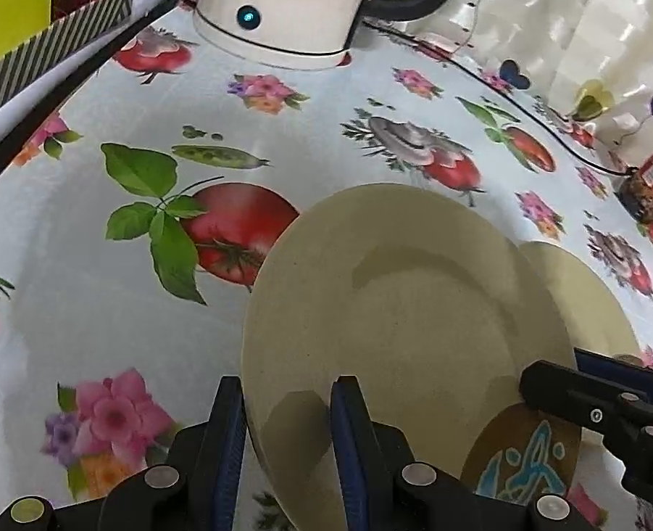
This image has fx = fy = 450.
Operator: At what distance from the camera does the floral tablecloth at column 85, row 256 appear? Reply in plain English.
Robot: The floral tablecloth at column 85, row 256 is at a depth of 7.2 inches.
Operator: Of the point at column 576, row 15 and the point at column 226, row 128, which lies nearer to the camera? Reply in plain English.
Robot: Of the point at column 576, row 15 and the point at column 226, row 128, nearest the camera position is the point at column 226, row 128.
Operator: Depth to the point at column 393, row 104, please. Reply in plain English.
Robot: The point at column 393, row 104 sits 14.4 inches from the camera.
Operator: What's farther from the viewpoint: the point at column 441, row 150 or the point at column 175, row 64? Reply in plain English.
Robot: Of the point at column 441, row 150 and the point at column 175, row 64, the one with the larger depth is the point at column 441, row 150.
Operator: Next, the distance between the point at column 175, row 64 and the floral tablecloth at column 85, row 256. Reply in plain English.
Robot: The direct distance between the point at column 175, row 64 and the floral tablecloth at column 85, row 256 works out to 7.1 inches.
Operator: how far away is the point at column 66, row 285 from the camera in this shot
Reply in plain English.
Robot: The z-distance from the camera to the point at column 66, row 285 is 6.8 inches.
